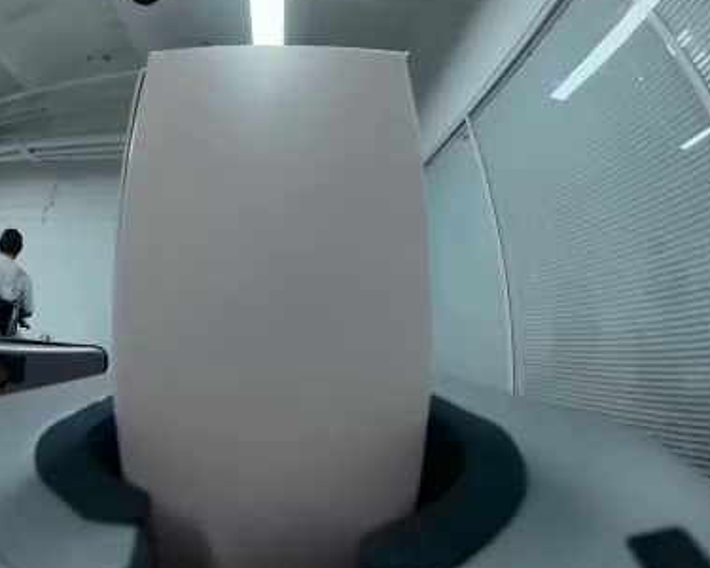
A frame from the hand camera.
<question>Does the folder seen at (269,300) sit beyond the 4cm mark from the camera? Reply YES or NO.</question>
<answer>YES</answer>
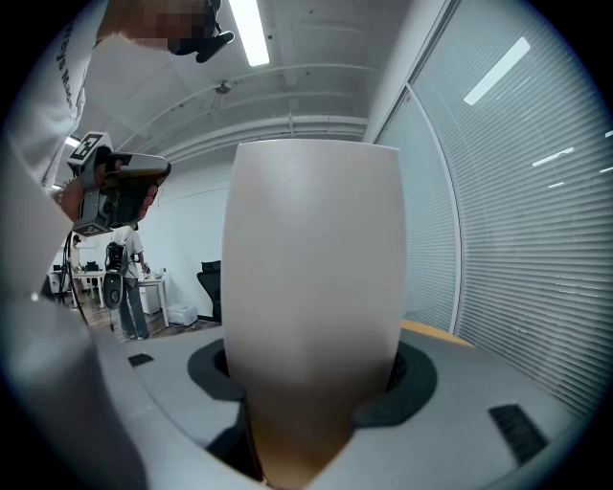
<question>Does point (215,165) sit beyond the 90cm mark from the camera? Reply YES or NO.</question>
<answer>YES</answer>
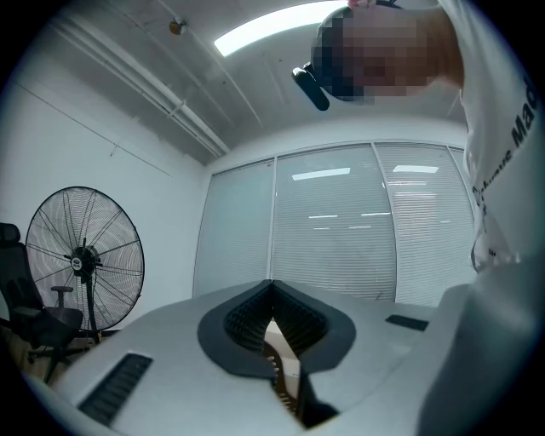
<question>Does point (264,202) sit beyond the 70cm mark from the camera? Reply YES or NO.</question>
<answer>YES</answer>
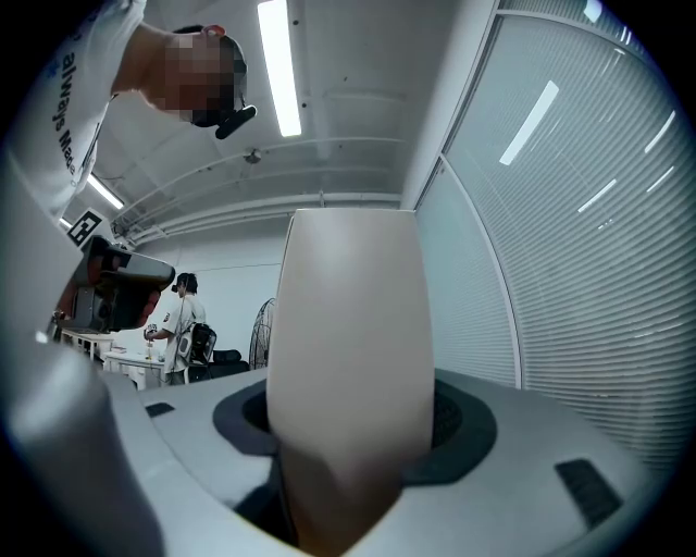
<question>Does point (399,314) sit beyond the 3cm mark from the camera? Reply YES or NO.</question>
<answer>YES</answer>
